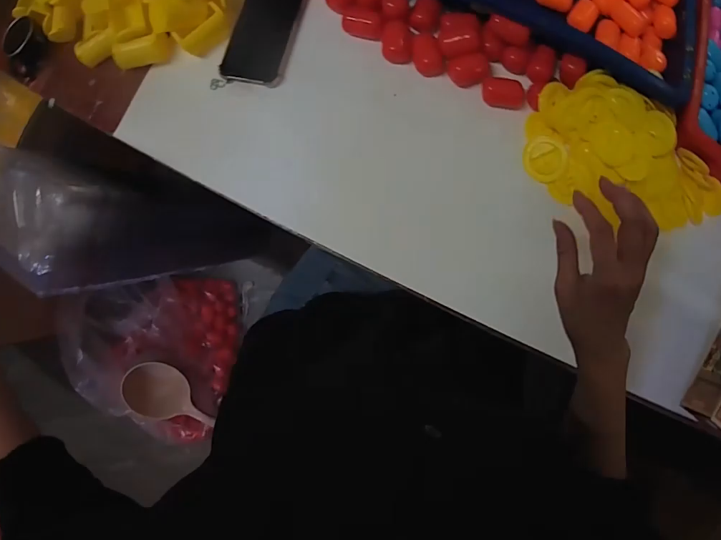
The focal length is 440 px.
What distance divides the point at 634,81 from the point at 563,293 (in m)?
0.272

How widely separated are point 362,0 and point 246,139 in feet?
0.667

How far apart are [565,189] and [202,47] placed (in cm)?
44.4

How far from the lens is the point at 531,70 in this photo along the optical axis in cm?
42.3

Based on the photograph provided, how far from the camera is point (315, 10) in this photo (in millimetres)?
450

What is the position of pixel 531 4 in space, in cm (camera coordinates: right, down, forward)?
(20.9, -30.9, 42.6)

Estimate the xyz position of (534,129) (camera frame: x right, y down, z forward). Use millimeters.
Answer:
(190, -148, 435)

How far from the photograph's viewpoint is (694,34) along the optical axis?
353mm

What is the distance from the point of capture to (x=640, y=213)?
0.908 feet

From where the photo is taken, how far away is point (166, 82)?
1.490 ft

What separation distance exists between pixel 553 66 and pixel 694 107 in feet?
0.584

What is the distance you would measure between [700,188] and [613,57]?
197mm

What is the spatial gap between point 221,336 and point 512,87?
0.898 meters

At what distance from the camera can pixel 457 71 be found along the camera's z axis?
0.424 metres

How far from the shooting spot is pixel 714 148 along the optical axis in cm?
36.9

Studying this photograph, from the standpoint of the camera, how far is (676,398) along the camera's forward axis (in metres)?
0.445

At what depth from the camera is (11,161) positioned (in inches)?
17.42

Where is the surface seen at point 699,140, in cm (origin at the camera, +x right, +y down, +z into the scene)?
(38.2, -13.1, 36.9)
